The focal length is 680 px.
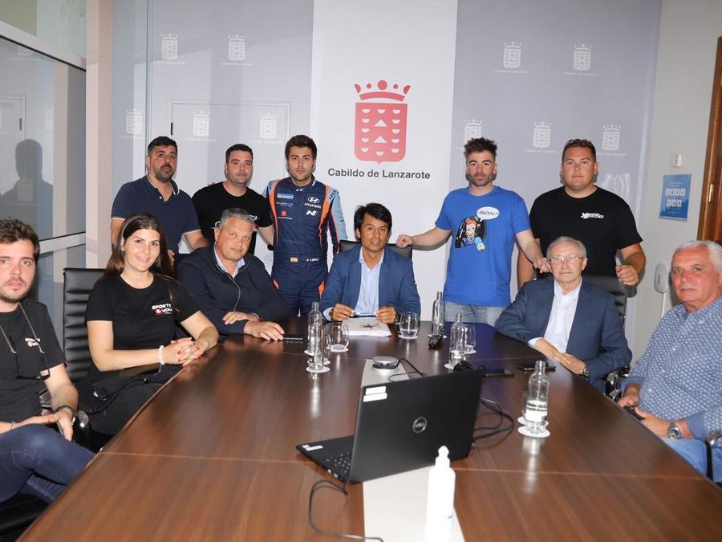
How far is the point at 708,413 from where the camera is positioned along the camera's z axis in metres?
2.58

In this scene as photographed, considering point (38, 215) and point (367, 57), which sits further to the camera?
point (367, 57)

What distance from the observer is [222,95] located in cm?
567

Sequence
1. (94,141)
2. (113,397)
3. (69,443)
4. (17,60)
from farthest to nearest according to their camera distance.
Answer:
(94,141)
(17,60)
(113,397)
(69,443)

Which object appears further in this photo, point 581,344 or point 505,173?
point 505,173

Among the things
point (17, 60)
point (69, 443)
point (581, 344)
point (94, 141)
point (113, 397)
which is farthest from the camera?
point (94, 141)

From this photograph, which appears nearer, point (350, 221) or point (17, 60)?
point (17, 60)

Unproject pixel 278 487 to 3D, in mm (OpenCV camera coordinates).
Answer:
(-201, 527, 1638)

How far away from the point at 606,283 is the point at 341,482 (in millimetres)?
2584

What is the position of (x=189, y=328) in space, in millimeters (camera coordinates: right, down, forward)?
(-844, 285, 3290)

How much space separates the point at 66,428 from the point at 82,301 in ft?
3.56

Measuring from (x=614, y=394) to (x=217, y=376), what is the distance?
1875mm

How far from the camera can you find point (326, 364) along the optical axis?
9.13 feet

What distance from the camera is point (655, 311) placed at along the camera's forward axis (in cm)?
542

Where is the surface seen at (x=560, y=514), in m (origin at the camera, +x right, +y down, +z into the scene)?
(0.46, 0.56, 1.60)

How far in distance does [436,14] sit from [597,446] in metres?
4.47

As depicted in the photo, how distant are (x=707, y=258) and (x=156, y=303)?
242cm

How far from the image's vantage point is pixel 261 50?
5.64 meters

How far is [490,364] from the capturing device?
114 inches

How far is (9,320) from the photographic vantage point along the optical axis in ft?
8.30

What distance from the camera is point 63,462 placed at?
213 centimetres

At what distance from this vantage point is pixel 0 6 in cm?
396

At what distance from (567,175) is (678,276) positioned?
1737 mm
